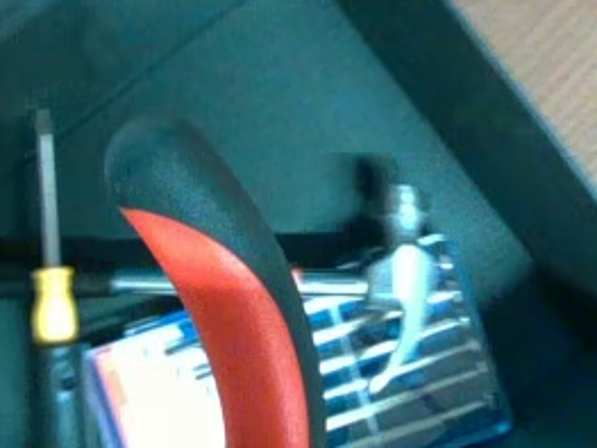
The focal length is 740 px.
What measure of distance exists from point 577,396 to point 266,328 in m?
0.17

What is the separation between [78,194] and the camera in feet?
0.85

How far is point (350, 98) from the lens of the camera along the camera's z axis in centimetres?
26.6

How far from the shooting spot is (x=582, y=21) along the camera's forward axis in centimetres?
27.6

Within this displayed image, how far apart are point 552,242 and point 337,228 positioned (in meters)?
0.07

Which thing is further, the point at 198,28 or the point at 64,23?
the point at 198,28

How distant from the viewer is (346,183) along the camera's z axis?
0.860 feet

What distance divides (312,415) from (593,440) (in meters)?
0.14

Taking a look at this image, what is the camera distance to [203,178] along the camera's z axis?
3.12 inches

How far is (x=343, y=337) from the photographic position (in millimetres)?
242

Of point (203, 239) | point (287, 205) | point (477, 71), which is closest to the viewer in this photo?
point (203, 239)

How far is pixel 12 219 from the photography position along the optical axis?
10.12 inches

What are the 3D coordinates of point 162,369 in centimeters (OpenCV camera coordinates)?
(-4.7, 5.0, 24.8)

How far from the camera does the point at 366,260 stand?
0.797 ft

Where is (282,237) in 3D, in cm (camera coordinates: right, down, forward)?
(-0.6, 0.5, 25.8)

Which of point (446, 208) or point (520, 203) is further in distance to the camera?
point (446, 208)

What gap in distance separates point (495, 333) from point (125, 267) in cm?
12.9

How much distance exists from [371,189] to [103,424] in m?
0.12

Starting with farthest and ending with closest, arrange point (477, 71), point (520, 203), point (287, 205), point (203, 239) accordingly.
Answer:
point (287, 205), point (520, 203), point (477, 71), point (203, 239)

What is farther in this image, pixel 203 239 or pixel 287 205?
pixel 287 205

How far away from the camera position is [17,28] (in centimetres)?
19.1

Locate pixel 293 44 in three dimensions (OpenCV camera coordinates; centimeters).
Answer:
(-0.2, -6.3, 26.7)
